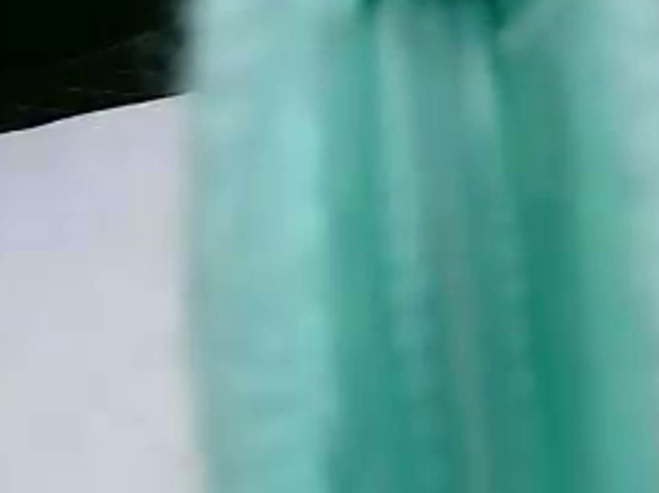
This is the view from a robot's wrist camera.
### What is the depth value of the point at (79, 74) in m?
0.74 m.

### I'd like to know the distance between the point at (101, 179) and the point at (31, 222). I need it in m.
0.03 m.

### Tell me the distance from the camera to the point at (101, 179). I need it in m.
0.47 m.

